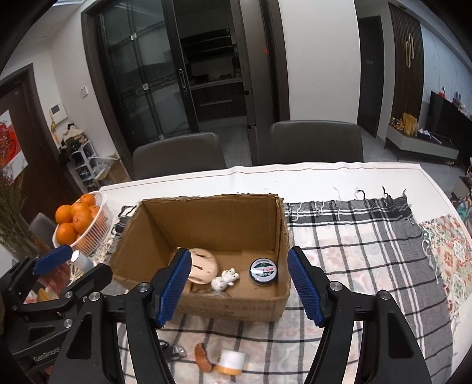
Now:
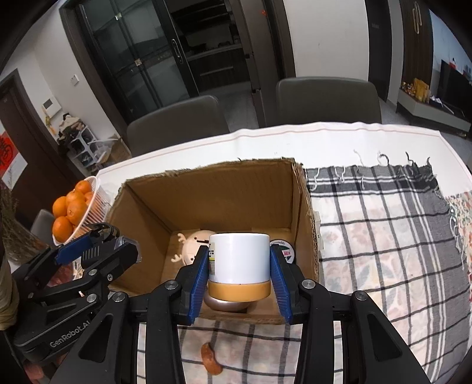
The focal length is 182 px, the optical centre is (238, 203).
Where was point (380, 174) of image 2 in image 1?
[356, 207]
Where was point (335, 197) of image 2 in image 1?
[314, 227]
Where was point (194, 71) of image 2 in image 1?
[196, 101]
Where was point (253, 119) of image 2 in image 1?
[246, 153]
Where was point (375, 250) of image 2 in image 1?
[347, 269]
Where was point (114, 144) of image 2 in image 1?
[113, 163]
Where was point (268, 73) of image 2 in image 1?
[264, 110]
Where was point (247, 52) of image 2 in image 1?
[246, 89]
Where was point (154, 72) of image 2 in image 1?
[158, 97]
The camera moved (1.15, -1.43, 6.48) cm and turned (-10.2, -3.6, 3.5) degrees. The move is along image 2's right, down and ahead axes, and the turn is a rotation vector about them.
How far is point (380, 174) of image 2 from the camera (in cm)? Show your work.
Same point in image 1: (356, 207)
Lens distortion: too large to triangulate
Depth by eye ≈ 30.3 cm
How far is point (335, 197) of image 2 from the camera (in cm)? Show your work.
Same point in image 1: (314, 227)
Lens distortion: too large to triangulate
Depth by eye ≈ 30.3 cm
